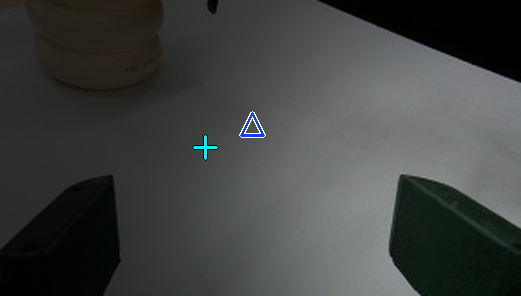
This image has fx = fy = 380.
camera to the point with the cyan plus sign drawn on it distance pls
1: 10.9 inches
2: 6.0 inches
1: 10.9 inches
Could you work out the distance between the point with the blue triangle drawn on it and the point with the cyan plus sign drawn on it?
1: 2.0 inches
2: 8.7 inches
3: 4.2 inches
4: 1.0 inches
1: 2.0 inches
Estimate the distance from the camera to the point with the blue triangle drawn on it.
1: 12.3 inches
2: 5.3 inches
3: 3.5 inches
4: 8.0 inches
1: 12.3 inches
